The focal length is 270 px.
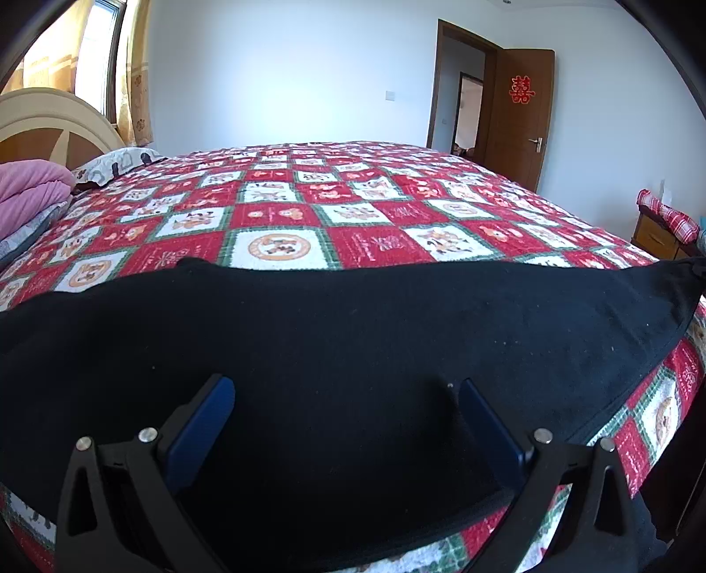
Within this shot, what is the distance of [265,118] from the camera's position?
1789 millimetres

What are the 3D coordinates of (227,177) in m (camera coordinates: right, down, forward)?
(-0.232, -0.243, 0.459)

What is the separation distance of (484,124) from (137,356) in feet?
11.189

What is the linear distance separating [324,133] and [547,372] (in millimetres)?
2429

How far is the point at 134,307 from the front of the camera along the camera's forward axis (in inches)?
4.64

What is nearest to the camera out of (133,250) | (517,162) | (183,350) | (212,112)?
(183,350)

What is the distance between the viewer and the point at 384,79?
1790 millimetres

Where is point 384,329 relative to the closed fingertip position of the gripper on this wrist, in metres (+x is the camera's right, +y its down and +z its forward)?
(0.020, -0.020, 0.007)

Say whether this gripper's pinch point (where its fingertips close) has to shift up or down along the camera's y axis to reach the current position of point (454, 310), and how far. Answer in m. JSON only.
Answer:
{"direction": "up", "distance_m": 0.029}

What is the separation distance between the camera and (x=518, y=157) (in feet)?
6.548

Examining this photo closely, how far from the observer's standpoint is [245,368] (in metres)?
0.111

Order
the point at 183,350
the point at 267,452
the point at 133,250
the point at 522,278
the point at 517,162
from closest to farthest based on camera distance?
the point at 267,452 → the point at 183,350 → the point at 522,278 → the point at 133,250 → the point at 517,162

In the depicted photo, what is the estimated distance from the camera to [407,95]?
1.919 metres

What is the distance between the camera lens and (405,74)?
177.5 centimetres

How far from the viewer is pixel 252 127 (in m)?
1.805

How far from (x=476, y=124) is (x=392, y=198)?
449.0 cm

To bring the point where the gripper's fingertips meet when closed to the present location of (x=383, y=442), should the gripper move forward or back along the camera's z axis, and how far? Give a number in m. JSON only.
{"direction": "back", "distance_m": 0.035}

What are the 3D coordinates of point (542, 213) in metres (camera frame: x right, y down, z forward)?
(0.433, -0.191, 0.455)

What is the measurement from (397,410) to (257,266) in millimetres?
140

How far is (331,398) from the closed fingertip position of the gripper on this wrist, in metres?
0.025

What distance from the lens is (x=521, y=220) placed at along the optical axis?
1.146 ft

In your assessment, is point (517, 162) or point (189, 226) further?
point (517, 162)

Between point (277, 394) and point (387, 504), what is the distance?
63 millimetres

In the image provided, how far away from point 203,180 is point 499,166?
290.9cm

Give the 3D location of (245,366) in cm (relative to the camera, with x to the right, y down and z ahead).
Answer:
(-4.4, 2.9, 11.1)

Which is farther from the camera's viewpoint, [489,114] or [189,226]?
[489,114]
